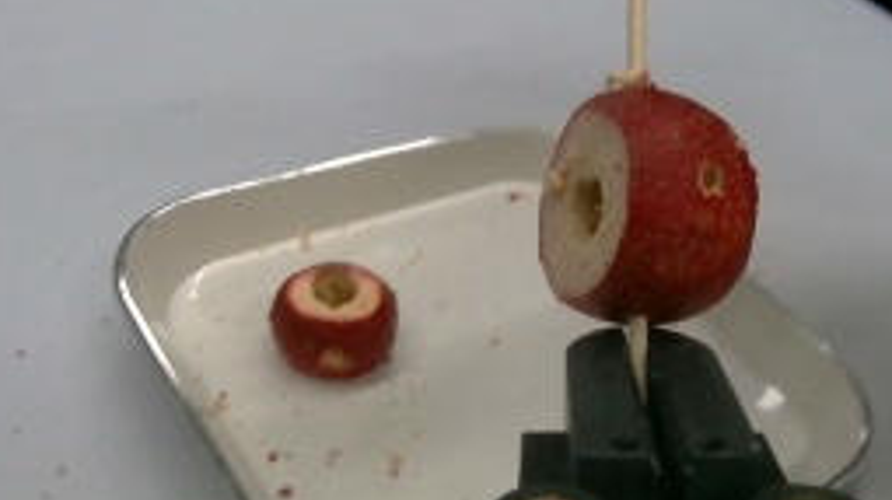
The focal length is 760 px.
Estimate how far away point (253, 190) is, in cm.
19.9
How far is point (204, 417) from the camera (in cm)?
15.2
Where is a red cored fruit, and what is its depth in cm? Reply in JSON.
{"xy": [334, 312], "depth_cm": 17.4}
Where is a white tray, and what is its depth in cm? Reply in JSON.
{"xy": [369, 463], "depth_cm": 16.9}
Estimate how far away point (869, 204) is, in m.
0.311
